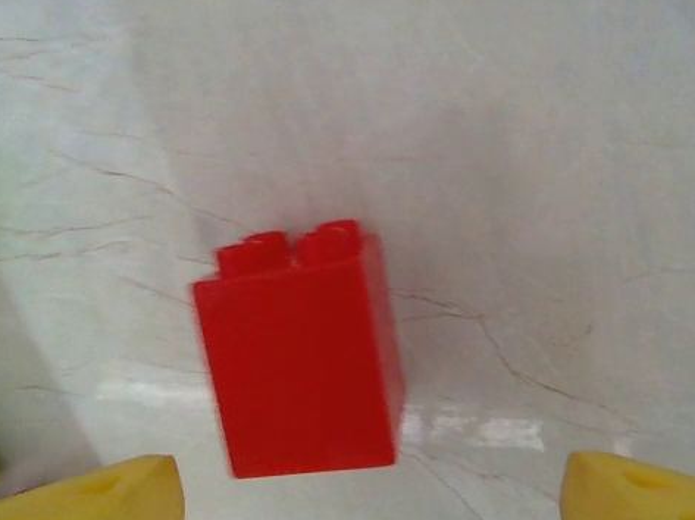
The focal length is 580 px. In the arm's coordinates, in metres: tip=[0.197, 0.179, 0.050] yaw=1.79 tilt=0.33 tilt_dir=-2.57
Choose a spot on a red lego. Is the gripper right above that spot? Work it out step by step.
Red lego: pixel (301, 348)
Going straight down, the gripper lands at: (377, 447)
Offset right in the picture ≈ -0.014 m
Offset up in the picture ≈ 0.019 m
Picture right, in the arm's axes = (cos(yaw), sin(yaw)) = (cos(1.79), sin(1.79)) = (-0.217, 0.976)
Picture up, in the arm's axes = (-sin(yaw), cos(yaw)) = (-0.976, -0.217)
Move = offset right × picture right + offset up × picture up = -0.014 × (-0.217, 0.976) + 0.019 × (-0.976, -0.217) = (-0.016, -0.018) m
Goal = tip + move = (0.197, 0.179) + (-0.016, -0.018) = (0.181, 0.161) m
Length of the move = √((-0.016)² + (-0.018)²) = 0.024 m
Lined up (within 0.02 m)? 0.024 ≥ 0.02, so no
